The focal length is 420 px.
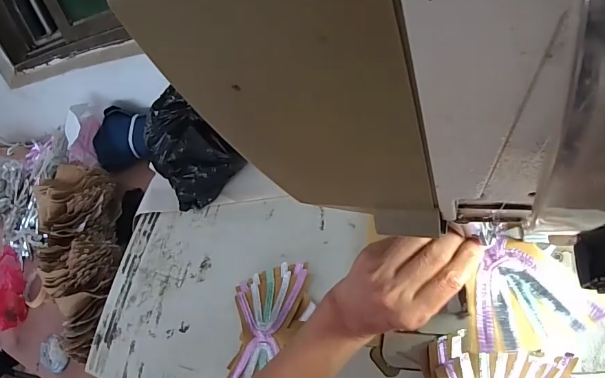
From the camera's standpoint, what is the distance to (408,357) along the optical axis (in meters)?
0.418

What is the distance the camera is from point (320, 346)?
0.315 metres

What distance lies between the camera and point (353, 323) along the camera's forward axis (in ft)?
1.017

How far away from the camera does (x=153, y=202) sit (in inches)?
26.93

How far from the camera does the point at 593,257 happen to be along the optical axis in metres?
0.131

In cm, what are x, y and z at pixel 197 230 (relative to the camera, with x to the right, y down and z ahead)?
(-16.1, 6.0, 62.4)

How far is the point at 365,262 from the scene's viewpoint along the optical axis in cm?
28.5

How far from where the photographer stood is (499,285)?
26.0 centimetres

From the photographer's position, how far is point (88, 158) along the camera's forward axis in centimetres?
85.5

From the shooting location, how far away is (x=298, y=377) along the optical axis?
32.0 centimetres
